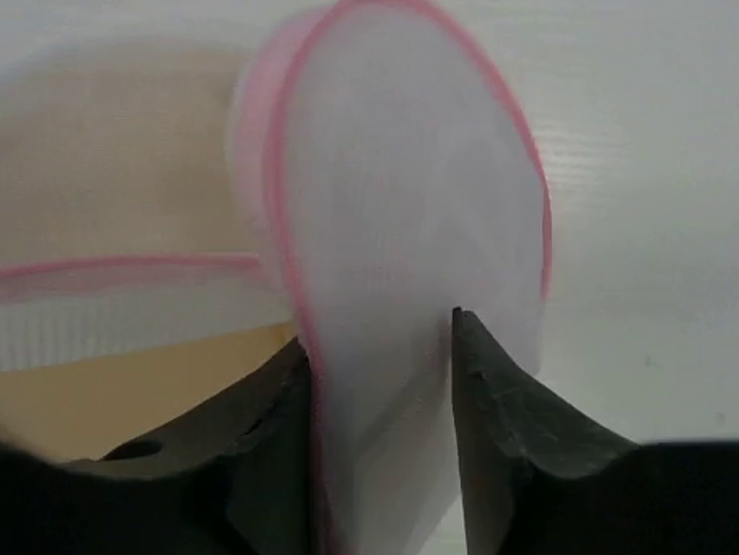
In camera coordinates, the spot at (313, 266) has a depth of 7 inches.
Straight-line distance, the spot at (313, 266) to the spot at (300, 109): 2 inches.
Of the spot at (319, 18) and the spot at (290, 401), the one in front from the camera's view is the spot at (290, 401).
